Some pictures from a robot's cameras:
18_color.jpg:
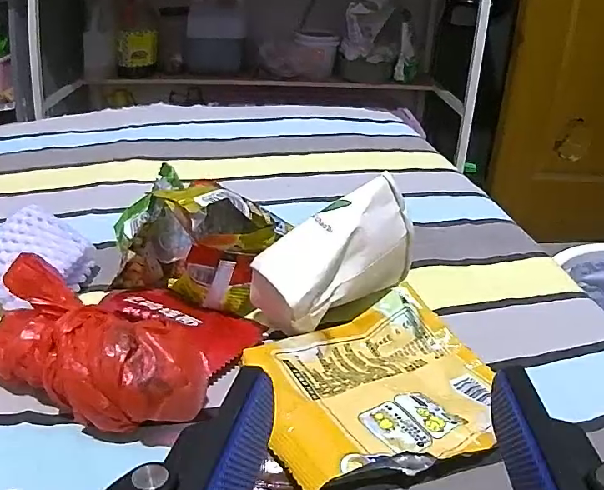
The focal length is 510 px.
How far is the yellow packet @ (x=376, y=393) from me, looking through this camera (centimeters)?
21.5 cm, roughly.
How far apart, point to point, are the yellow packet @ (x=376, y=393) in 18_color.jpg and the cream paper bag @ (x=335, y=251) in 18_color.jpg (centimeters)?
~7.0 cm
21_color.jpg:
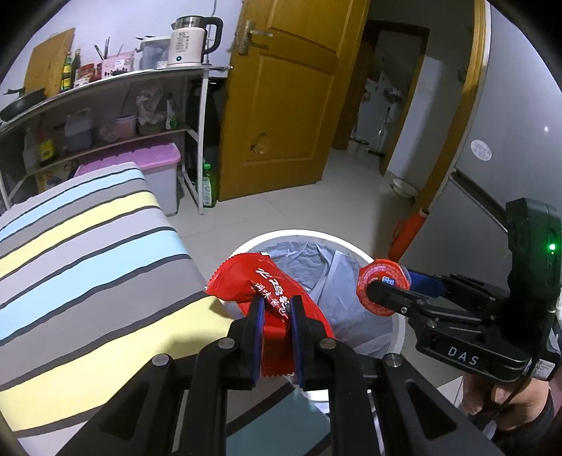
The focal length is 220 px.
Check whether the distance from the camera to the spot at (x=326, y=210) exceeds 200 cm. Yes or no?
no
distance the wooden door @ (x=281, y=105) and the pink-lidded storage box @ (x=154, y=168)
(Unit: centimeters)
~70.6 cm
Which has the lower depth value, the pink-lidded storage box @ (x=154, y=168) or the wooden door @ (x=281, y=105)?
The pink-lidded storage box is closer to the camera.
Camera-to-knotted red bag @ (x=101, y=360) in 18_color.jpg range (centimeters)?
About 19.1 cm from the camera.
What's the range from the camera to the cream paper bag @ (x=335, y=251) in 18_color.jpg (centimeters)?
The cream paper bag @ (x=335, y=251) in 18_color.jpg sits about 24.6 cm away.
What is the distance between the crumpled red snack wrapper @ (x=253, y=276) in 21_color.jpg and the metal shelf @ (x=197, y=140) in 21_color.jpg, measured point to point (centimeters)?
Looks like 90.6 cm.
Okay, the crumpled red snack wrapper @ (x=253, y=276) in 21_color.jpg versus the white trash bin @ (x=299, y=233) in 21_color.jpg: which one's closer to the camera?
The crumpled red snack wrapper, it seems.
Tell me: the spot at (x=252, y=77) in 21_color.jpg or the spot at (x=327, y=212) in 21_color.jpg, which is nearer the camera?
The nearer one is the spot at (x=252, y=77) in 21_color.jpg.
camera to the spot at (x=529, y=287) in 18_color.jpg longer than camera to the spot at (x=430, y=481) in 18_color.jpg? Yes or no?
yes
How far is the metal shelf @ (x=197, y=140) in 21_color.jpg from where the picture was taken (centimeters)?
Looks like 81.5 cm.
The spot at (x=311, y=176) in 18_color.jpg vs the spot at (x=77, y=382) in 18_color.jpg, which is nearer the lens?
That would be the spot at (x=77, y=382) in 18_color.jpg.
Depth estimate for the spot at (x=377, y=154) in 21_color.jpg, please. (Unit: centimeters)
Depth: 294.4 cm.
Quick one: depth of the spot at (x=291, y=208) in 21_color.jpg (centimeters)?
Around 126.7 cm.
